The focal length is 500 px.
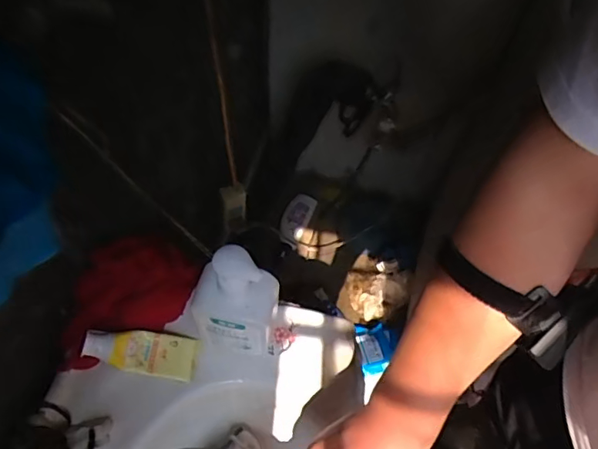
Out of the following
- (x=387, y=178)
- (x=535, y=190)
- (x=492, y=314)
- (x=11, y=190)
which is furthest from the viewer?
(x=387, y=178)

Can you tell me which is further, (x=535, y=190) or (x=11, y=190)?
(x=535, y=190)

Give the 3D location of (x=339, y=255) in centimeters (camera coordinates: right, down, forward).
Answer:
(11.8, 9.1, 145.9)

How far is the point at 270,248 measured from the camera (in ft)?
4.50

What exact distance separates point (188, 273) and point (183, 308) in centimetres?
4.2

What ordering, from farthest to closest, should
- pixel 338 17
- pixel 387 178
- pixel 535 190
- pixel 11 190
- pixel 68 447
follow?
1. pixel 387 178
2. pixel 338 17
3. pixel 68 447
4. pixel 535 190
5. pixel 11 190

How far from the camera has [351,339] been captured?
1.962 ft

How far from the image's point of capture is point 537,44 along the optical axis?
1062mm

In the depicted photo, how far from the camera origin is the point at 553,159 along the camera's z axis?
1.052 feet

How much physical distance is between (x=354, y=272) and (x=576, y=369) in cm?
99.6

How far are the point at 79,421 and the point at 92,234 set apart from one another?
0.20 meters

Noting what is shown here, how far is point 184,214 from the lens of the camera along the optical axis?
0.91 metres

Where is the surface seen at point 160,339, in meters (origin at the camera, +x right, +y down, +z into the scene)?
(-0.156, 0.130, 0.563)

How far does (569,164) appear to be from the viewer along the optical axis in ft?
1.04

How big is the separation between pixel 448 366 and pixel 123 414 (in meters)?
0.35

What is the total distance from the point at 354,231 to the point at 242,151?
0.46 metres

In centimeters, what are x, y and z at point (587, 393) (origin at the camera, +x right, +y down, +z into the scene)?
(23.4, 13.6, 40.4)

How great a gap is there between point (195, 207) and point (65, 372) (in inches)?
17.13

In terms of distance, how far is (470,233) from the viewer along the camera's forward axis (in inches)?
14.04

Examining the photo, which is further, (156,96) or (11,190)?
(156,96)

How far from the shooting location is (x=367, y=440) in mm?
413

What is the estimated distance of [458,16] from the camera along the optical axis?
3.344 feet

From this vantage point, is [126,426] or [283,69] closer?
[126,426]
